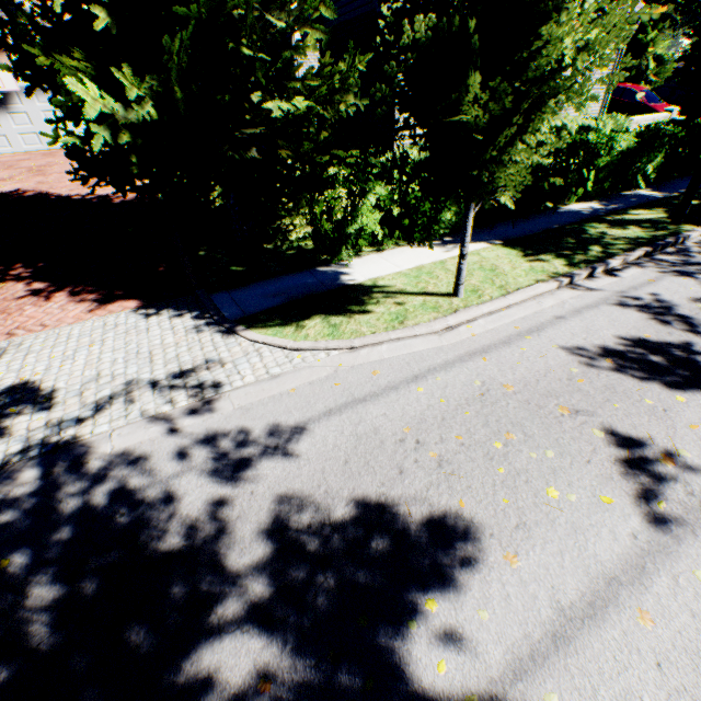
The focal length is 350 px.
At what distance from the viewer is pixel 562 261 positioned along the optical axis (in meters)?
7.24

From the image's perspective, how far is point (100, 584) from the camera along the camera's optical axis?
280 cm

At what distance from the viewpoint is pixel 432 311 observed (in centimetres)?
585

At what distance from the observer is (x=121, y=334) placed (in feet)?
19.3

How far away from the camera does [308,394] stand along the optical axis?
4.47m

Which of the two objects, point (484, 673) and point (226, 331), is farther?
point (226, 331)

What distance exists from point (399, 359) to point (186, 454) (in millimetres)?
2904

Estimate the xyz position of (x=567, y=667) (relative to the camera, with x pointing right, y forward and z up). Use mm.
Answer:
(1408, 2270, -2053)

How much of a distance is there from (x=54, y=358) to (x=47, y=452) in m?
2.14

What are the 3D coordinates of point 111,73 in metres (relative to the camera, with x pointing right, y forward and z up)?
(-3.69, 5.40, 4.26)

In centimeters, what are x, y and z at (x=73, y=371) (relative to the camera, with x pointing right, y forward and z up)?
(-398, 504, -31)

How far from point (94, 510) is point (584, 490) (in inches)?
181

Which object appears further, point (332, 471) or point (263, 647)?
point (332, 471)

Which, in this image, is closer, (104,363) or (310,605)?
(310,605)

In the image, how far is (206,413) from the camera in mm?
4281

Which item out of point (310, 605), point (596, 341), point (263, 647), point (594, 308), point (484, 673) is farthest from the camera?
point (594, 308)

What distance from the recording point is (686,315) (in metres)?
5.55

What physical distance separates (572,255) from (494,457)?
5.91 metres

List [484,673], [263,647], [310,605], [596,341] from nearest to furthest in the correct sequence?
[484,673]
[263,647]
[310,605]
[596,341]

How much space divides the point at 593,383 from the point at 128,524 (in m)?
5.35

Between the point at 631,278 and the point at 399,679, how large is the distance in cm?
758

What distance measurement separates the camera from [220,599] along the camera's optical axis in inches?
105

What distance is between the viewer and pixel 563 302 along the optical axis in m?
6.10
